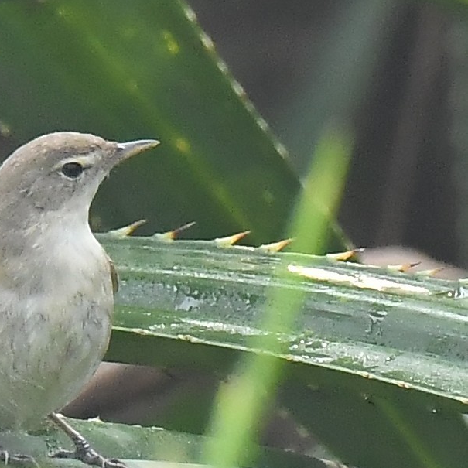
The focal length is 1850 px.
lens-to-bird at (32, 292) distance: 43.3 cm
